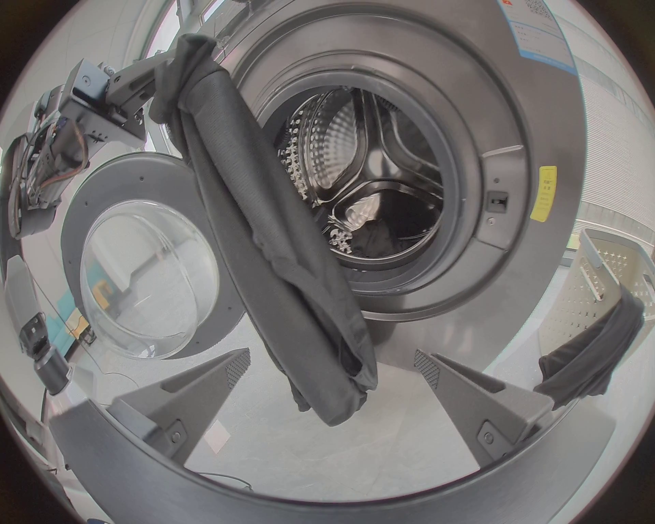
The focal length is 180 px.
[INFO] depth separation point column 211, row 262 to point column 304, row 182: 0.233 m
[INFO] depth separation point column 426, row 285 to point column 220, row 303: 0.113 m
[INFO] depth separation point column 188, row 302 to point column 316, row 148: 0.223 m
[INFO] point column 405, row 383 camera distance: 0.389 m
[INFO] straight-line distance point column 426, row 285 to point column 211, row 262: 0.374 m
